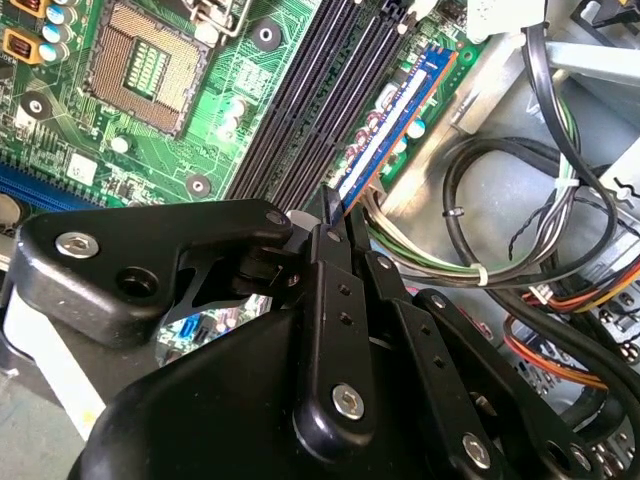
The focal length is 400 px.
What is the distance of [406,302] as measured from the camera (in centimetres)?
11.2

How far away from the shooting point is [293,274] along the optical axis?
0.371 feet

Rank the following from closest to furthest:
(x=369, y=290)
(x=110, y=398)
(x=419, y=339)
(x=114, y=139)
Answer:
(x=110, y=398) < (x=419, y=339) < (x=369, y=290) < (x=114, y=139)

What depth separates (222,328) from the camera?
23.0 cm

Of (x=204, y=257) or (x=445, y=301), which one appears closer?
(x=204, y=257)

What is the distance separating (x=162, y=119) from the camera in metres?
0.176

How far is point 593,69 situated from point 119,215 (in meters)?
0.140

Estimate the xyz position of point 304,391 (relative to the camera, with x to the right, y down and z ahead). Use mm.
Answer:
(-2, 25, 64)

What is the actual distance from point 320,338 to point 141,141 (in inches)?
5.88

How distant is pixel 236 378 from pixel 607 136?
0.206 m

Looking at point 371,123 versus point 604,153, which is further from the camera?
point 604,153

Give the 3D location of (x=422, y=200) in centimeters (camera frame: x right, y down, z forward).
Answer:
(5.4, -2.0, 20.8)

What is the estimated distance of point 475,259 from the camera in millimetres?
190

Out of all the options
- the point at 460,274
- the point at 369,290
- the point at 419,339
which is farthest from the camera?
the point at 460,274

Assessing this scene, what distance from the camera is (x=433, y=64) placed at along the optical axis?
14.0cm

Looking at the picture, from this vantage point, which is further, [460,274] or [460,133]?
[460,133]

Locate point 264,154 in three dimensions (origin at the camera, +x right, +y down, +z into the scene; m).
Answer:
(-0.025, -0.039, 0.181)

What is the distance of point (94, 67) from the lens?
0.164 metres

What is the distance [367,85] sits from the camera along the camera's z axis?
0.541ft

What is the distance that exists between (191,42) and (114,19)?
3.1cm

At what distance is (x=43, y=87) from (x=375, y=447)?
0.194 m

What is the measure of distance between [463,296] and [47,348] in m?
0.221

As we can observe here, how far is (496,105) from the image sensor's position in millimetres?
186
